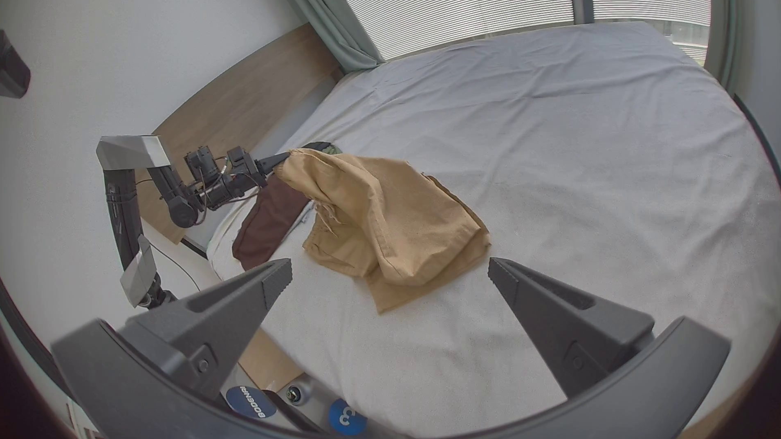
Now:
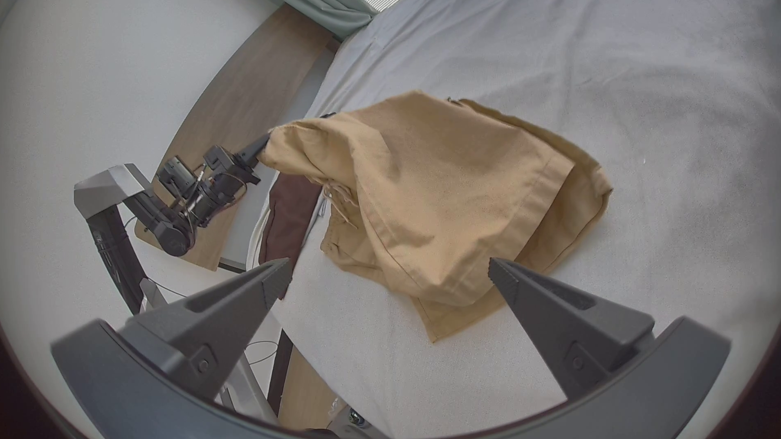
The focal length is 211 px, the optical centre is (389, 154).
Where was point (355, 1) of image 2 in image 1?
[367, 44]
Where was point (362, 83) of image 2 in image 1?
[357, 126]
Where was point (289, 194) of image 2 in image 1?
[278, 198]
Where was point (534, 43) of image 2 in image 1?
[483, 147]
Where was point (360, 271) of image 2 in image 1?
[333, 266]
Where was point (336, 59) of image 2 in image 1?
[337, 90]
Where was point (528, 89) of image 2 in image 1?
[468, 177]
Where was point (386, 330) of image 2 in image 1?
[348, 306]
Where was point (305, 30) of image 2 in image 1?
[318, 53]
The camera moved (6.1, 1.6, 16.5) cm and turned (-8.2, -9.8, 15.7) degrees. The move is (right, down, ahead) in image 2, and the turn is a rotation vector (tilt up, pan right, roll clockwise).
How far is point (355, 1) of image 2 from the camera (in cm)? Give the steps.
Same point in image 1: (367, 44)
Lens distortion: too large to triangulate
Estimated depth ≈ 106.4 cm
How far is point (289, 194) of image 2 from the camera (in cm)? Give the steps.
Same point in image 1: (278, 198)
Lens distortion: too large to triangulate
Estimated depth ≈ 52.1 cm
